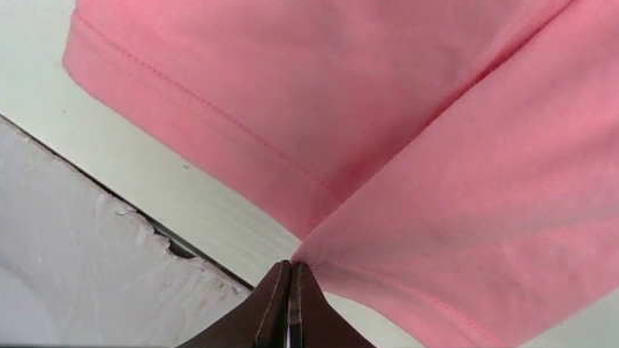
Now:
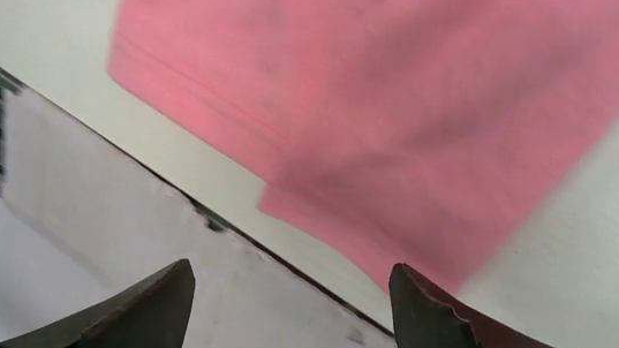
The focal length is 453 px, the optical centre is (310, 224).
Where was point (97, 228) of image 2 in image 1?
[21, 233]
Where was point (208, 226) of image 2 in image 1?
[171, 250]
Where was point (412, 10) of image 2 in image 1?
[462, 58]
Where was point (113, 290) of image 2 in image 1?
[45, 296]
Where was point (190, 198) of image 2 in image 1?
[148, 218]
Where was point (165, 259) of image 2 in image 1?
[114, 276]
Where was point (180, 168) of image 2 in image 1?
[135, 184]
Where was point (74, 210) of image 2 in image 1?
out of view
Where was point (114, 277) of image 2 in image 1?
[46, 283]
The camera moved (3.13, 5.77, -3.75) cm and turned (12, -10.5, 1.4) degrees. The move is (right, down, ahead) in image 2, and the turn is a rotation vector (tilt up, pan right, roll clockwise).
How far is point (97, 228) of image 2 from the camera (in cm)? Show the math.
Match in image 1: (21, 233)
Lens distortion: small
Corrected for the turn = (21, 233) rotated by (-12, 10.5, -1.4) degrees = (122, 330)
Parallax in y = 330 − 228 = 102 px
Pixels from centre = 330 − 224 = 106 px
Depth = (focal length × move down − pixels from centre × move ahead) / parallax = (453 × 5.77 − 106 × (-3.75)) / 102 = (2613.81 − (-397.5)) / 102 = 3011.31 / 102 = 29.5 cm
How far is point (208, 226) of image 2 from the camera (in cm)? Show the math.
Match in image 1: (171, 250)
Lens distortion: small
Corrected for the turn = (171, 250) rotated by (-12, 10.5, -1.4) degrees = (257, 348)
Parallax in y = 348 − 226 = 122 px
Pixels from centre = 348 − 224 = 124 px
Depth = (focal length × move down − pixels from centre × move ahead) / parallax = (453 × 5.77 − 124 × (-3.75)) / 122 = (2613.81 − (-465)) / 122 = 3078.81 / 122 = 25.2 cm
